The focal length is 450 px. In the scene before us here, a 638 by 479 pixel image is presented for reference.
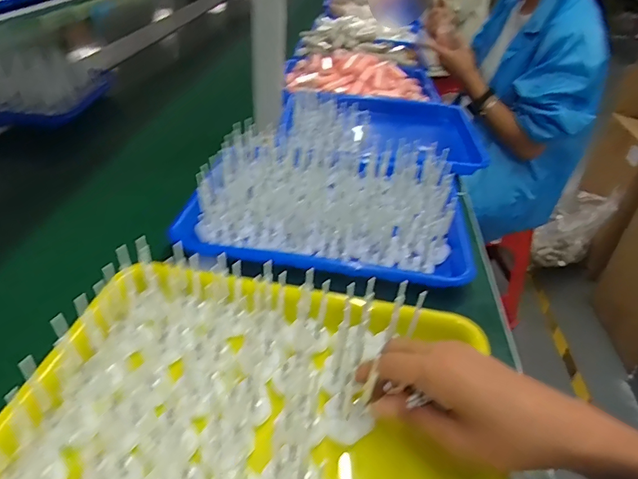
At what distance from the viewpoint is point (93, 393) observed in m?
0.321

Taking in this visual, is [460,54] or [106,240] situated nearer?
[106,240]

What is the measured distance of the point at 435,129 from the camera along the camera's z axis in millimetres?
796

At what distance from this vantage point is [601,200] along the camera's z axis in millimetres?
1453

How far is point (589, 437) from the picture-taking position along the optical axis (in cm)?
25.5

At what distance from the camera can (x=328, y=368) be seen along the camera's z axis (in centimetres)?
35.6

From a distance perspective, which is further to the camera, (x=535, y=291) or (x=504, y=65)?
(x=535, y=291)

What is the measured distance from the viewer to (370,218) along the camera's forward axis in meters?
0.539

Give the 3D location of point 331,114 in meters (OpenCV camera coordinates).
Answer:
(0.020, -0.199, 0.715)

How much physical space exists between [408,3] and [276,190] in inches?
61.84

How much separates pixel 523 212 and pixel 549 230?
47.4cm

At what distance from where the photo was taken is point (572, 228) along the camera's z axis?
149.9cm

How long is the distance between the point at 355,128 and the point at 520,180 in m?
0.592

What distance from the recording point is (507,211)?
1.152m

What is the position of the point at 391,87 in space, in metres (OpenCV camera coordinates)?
(0.150, -0.318, 0.935)

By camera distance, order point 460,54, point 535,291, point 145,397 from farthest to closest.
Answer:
1. point 535,291
2. point 460,54
3. point 145,397

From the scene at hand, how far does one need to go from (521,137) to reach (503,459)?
3.047ft

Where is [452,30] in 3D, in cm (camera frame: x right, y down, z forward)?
(29.3, -45.8, 98.5)

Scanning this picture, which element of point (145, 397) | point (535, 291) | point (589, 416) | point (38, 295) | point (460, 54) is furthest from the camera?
point (535, 291)

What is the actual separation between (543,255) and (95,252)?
141.8 centimetres

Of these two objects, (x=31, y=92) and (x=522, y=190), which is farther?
(x=522, y=190)

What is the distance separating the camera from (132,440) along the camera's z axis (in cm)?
30.3

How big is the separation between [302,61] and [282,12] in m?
0.369
